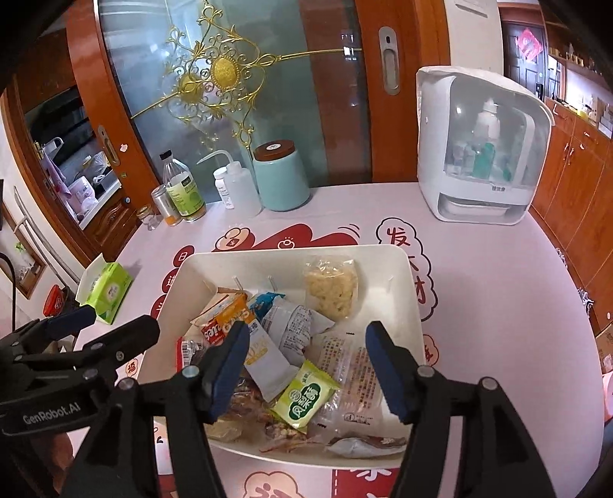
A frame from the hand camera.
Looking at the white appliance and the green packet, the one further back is the white appliance.
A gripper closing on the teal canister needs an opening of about 0.10 m.
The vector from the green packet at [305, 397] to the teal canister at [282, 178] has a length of 0.39 m.
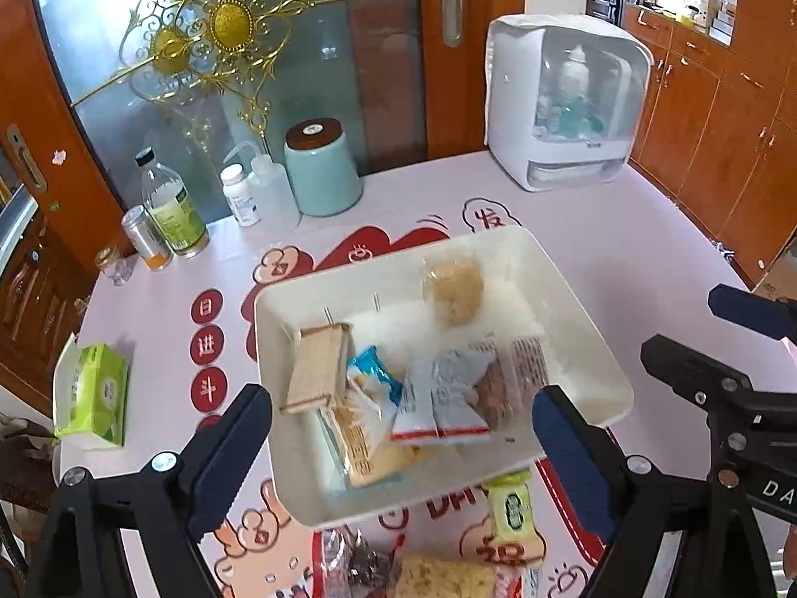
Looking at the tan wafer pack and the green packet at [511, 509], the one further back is the tan wafer pack.
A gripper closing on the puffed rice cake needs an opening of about 0.07 m.
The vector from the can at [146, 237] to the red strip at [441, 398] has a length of 0.51 m.
